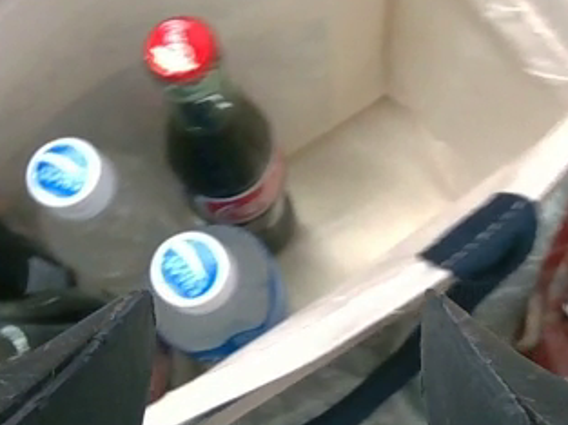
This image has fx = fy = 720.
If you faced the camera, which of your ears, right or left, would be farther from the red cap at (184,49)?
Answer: left
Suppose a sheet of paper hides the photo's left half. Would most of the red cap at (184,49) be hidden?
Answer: yes
